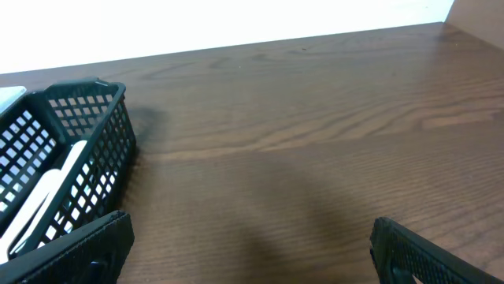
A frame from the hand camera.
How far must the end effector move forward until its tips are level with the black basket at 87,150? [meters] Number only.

0.123

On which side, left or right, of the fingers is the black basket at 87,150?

left

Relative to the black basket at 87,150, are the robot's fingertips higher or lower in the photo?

lower

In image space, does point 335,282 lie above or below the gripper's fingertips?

below

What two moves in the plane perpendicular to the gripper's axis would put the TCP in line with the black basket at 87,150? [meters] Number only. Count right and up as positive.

(-0.141, -0.027)

